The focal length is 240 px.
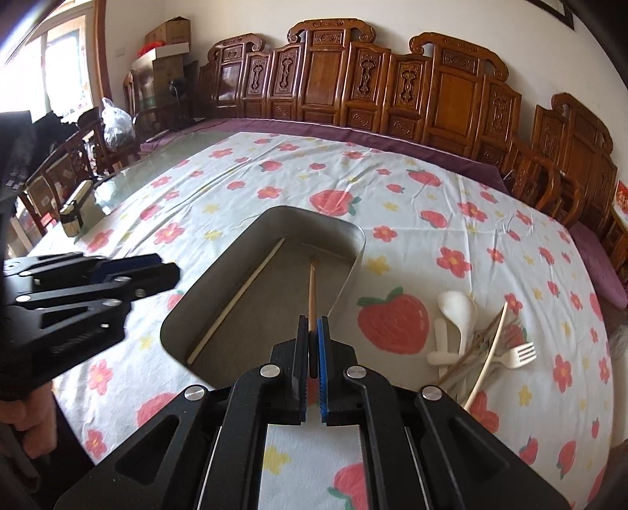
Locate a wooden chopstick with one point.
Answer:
(312, 292)

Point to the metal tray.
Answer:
[355, 251]

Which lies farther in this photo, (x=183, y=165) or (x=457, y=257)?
(x=183, y=165)

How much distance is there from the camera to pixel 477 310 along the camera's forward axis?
22.4cm

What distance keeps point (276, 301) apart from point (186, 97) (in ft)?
6.147

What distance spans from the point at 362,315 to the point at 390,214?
0.645 feet

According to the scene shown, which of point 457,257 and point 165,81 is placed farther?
point 165,81

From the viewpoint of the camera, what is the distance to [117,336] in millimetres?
72

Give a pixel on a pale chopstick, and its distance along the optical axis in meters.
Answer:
(233, 301), 0.249 meters

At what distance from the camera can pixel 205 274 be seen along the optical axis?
0.210 meters

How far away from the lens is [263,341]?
0.223 metres

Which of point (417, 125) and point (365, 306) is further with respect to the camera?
point (417, 125)

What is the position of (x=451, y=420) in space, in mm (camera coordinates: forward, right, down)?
(48, 39, 43)

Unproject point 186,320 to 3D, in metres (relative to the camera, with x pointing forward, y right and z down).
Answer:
(0.197, -0.116, 0.051)

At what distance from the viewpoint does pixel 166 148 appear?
0.681m

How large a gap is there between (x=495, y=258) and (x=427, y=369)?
236 millimetres

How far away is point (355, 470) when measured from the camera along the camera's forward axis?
0.139 metres

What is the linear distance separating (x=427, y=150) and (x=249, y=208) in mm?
938

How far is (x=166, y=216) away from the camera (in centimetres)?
37.1

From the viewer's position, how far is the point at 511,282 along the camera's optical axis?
0.270 m
